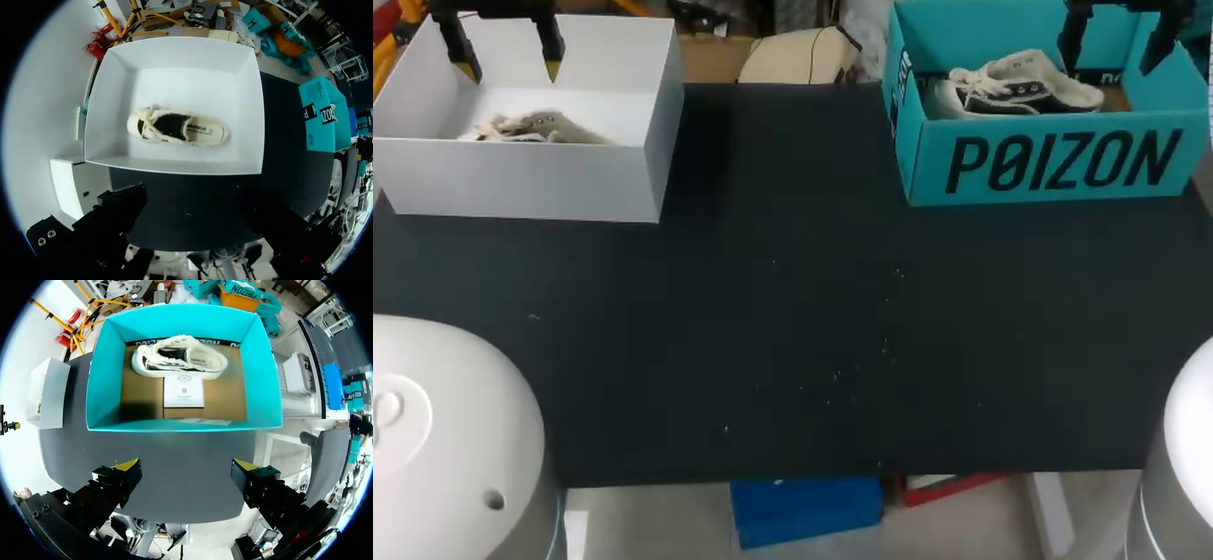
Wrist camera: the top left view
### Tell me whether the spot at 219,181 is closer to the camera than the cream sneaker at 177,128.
no

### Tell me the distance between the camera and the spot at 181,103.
approx. 0.342 meters

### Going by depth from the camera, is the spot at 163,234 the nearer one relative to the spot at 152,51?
no

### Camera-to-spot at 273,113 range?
approx. 0.348 meters

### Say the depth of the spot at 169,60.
approx. 0.305 meters

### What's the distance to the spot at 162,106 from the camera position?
approx. 0.341 meters

